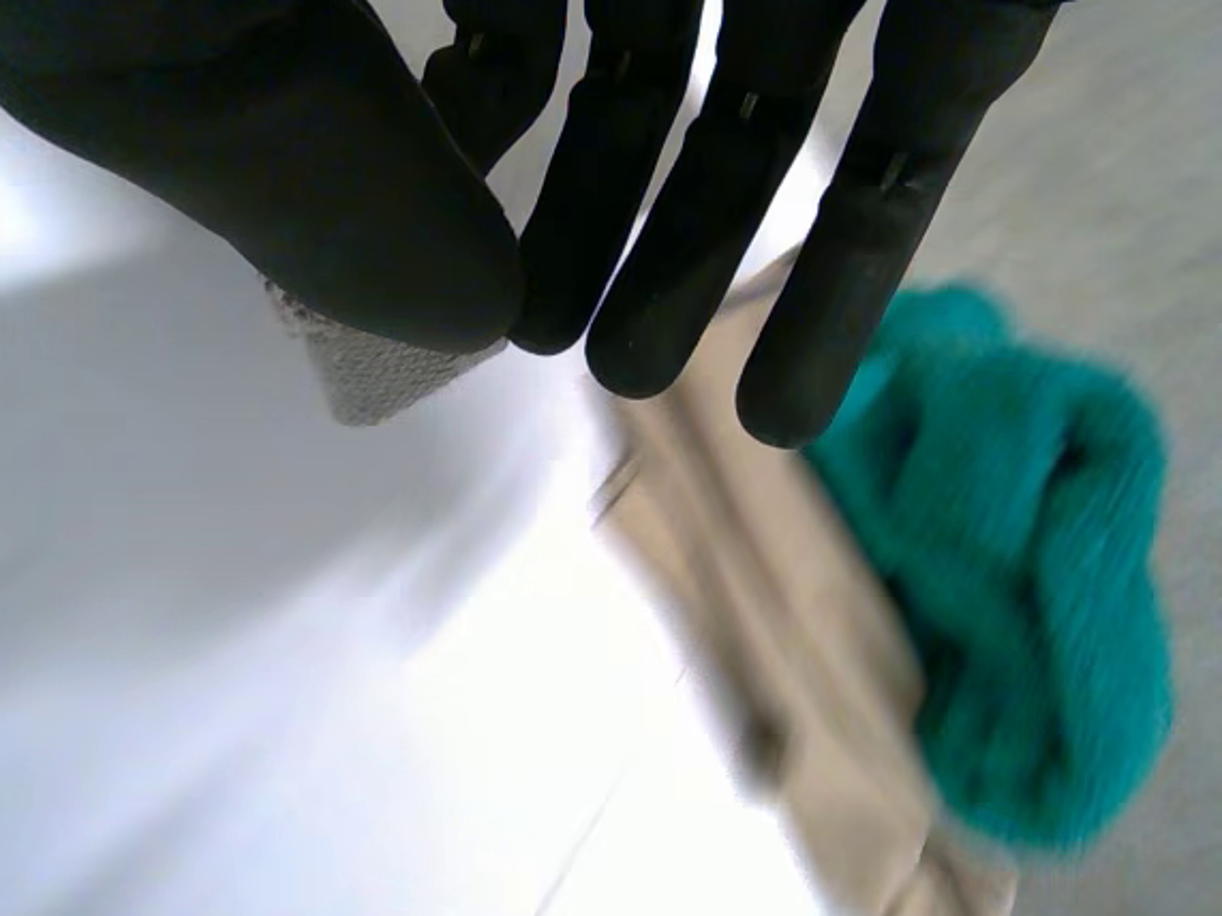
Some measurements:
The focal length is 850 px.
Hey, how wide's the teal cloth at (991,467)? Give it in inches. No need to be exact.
About 3 inches, judging by the image.
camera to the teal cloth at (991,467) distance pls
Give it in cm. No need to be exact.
22 centimeters or so.
